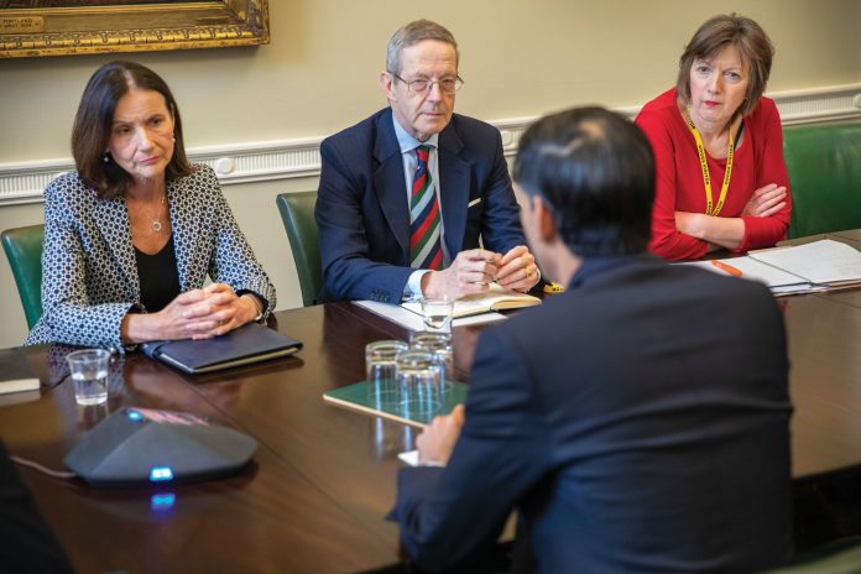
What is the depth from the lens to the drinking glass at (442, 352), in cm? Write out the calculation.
Opposite edges: (410, 337), (452, 379)
True span across the line of sight ≈ 12.4 cm
Apparent span = √((452 − 410)² + (379 − 337)²) = 59 px
Focal length ≈ 1140 px
Depth = focal length × true span ÷ apparent span = 1140 × 12.4 ÷ 59 = 239.6 cm
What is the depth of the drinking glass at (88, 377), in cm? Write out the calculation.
Opposite edges: (88, 348), (88, 406)
True span across the line of sight ≈ 11.5 cm
Apparent span = 406 − 348 = 58 px
Depth = focal length × true span ÷ apparent span = 1140 × 11.5 ÷ 58 = 226.0 cm
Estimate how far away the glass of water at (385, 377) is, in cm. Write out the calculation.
Opposite edges: (381, 340), (381, 407)
True span across the line of sight ≈ 13.6 cm
Apparent span = 407 − 340 = 67 px
Depth = focal length × true span ÷ apparent span = 1140 × 13.6 ÷ 67 = 231.4 cm
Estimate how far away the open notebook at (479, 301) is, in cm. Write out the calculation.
Opposite edges: (414, 312), (533, 295)
True span across the line of sight ≈ 30.5 cm
Apparent span = √((533 − 414)² + (312 − 295)²) = 120 px
Depth = focal length × true span ÷ apparent span = 1140 × 30.5 ÷ 120 = 289.8 cm
